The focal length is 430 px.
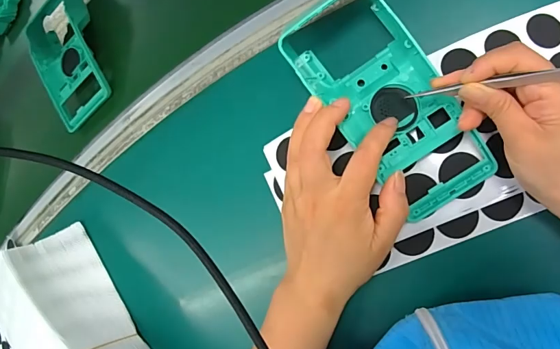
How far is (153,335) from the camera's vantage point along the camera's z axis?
0.443m

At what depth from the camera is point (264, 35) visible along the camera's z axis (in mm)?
370

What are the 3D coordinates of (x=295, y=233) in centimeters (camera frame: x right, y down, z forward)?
(1.2, 4.3, 31.0)

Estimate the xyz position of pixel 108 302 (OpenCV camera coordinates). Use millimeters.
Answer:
(-199, 130, 435)

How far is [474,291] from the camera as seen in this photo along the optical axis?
11.92 inches

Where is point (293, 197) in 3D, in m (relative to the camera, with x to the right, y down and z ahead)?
(0.010, 0.016, 0.305)

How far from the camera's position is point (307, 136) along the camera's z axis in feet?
0.933

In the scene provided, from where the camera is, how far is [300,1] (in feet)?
1.165

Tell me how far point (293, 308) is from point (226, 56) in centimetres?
23.5

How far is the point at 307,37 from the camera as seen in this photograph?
0.349m

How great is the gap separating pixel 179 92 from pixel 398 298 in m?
0.283

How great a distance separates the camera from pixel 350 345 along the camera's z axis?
343 millimetres

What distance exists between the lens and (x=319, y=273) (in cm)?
30.0

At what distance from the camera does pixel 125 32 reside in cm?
45.6
